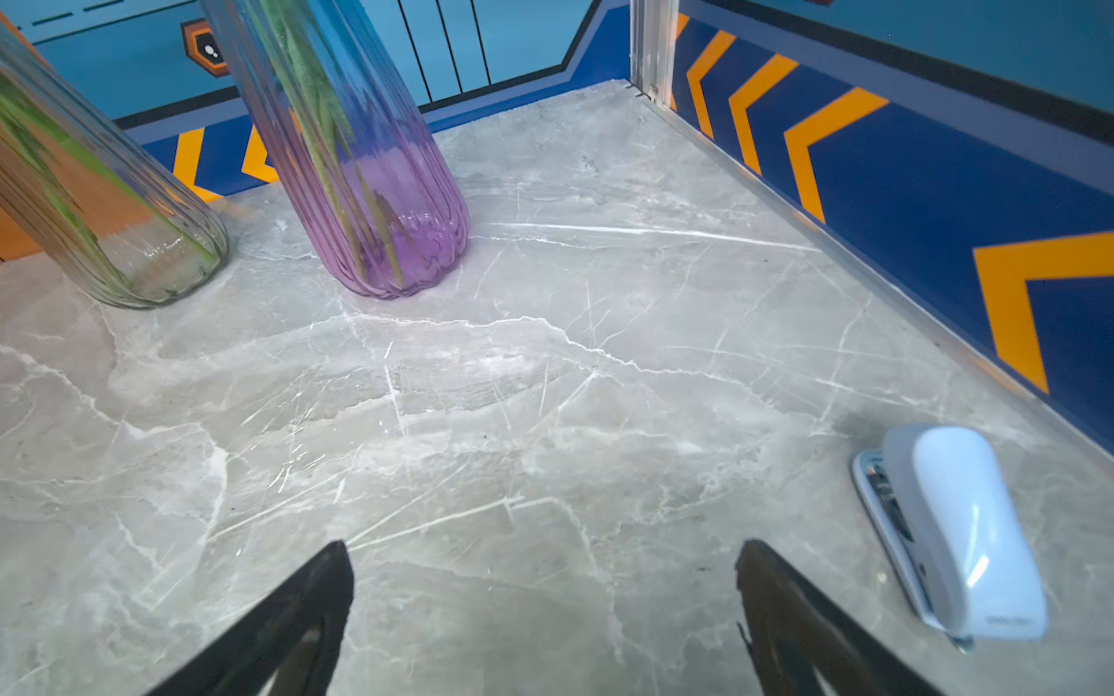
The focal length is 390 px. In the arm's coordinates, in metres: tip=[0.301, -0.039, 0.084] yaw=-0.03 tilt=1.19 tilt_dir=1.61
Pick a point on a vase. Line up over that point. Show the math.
Vase: pixel (365, 177)
Spot straight below the gripper: (578, 616)
Error right in the image ~ -0.113 m
Error up in the image ~ 0.199 m
Image right, in the arm's axes = (cos(yaw), sin(yaw)) = (cos(-0.03), sin(-0.03)) = (1.000, -0.030)
Image up, in the arm's axes = (-sin(yaw), cos(yaw)) = (0.030, 1.000)
Move = error right * image right + error up * image up = -0.113 * (1.000, -0.030) + 0.199 * (0.030, 1.000) = (-0.107, 0.202) m
Target = tip + move = (0.301, -0.039) + (-0.107, 0.202) = (0.194, 0.163) m
Length of the move = sqrt((-0.107)**2 + 0.202**2) = 0.229 m
Lined up before the move (within 0.02 m)? 0.229 >= 0.02, so no
